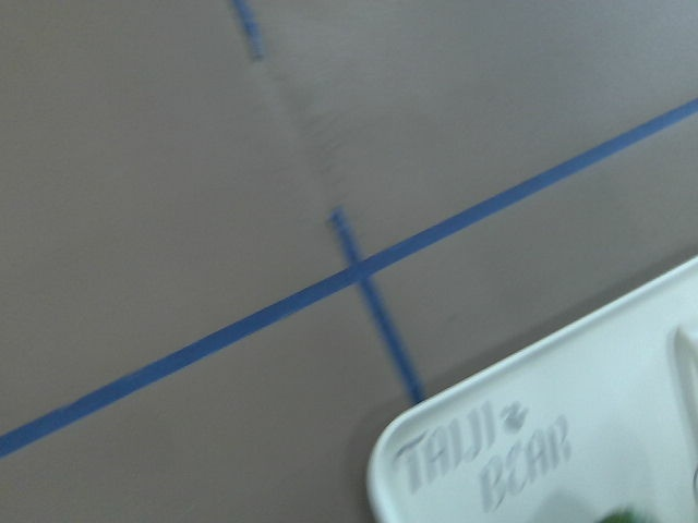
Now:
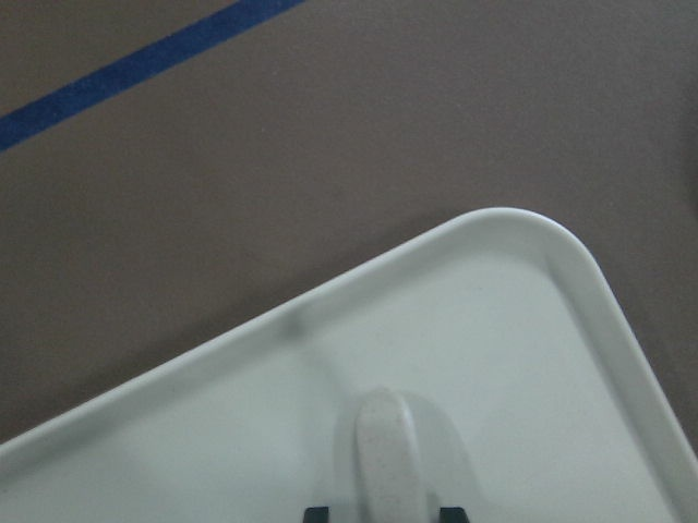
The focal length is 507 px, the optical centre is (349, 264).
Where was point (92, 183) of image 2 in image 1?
[516, 249]
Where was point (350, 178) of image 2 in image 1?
[635, 254]
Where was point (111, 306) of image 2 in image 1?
[529, 314]
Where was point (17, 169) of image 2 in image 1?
[481, 240]
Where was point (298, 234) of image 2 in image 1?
[613, 282]
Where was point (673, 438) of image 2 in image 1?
out of view
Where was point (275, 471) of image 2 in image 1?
[612, 404]
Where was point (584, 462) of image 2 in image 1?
out of view
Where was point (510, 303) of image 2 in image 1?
out of view
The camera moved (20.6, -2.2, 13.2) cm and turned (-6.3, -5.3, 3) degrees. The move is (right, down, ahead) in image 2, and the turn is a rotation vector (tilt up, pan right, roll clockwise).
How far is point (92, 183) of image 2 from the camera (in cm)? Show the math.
In image 1: (516, 249)
Lens distortion: small
Corrected for the turn = (516, 249) rotated by (6.3, 5.3, -3) degrees = (569, 181)
Disparity in x = 569 - 92 = 477 px
Pixels from centre = 569 - 349 = 220 px
Depth = (focal length · move right - pixels from centre · move ahead) / disparity = (507 · 20.6 - 220 · 13.2) / 477 = (10444.2 - 2904) / 477 = 7540.2 / 477 = 15.8 cm
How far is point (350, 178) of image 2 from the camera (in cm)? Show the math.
In image 1: (635, 254)
Lens distortion: small
Corrected for the turn = (635, 254) rotated by (6.3, 5.3, -3) degrees = (701, 178)
Disparity in x = 701 - 350 = 351 px
Pixels from centre = 701 - 349 = 352 px
Depth = (focal length · move right - pixels from centre · move ahead) / disparity = (507 · 20.6 - 352 · 13.2) / 351 = (10444.2 - 4646.4) / 351 = 5797.8 / 351 = 16.5 cm
